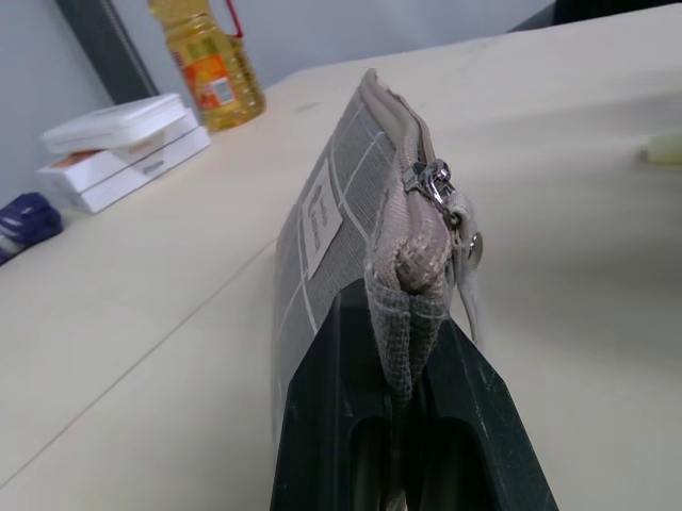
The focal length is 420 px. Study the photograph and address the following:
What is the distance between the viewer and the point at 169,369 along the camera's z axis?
0.710ft

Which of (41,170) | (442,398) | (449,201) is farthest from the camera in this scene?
(41,170)

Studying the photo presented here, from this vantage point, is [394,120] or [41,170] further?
[41,170]

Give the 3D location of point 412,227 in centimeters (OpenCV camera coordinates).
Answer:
(1.2, -0.5, 6.8)

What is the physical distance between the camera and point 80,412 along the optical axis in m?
0.211

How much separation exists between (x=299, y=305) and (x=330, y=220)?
0.033 meters

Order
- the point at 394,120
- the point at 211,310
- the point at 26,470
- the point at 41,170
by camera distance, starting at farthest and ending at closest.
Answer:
the point at 41,170 → the point at 211,310 → the point at 26,470 → the point at 394,120

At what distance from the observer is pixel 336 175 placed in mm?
159

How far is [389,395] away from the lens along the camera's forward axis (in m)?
0.062

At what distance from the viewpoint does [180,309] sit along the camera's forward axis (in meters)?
0.262

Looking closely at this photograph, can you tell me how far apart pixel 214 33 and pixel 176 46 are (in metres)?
0.055

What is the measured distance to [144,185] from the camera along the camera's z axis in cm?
51.5

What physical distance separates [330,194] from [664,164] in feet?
0.647

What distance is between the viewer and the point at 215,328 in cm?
23.3

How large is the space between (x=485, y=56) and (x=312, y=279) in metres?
0.496

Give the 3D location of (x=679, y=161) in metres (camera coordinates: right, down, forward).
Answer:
(0.185, -0.053, 0.227)

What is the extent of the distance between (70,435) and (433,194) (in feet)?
0.698

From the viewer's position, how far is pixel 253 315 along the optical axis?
0.766 feet

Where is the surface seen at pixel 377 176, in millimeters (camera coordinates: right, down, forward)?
(11, -25, 130)

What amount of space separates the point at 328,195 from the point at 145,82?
825 millimetres

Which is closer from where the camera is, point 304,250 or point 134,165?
point 304,250

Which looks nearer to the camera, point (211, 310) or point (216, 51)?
point (211, 310)

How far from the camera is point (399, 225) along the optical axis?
0.068 m
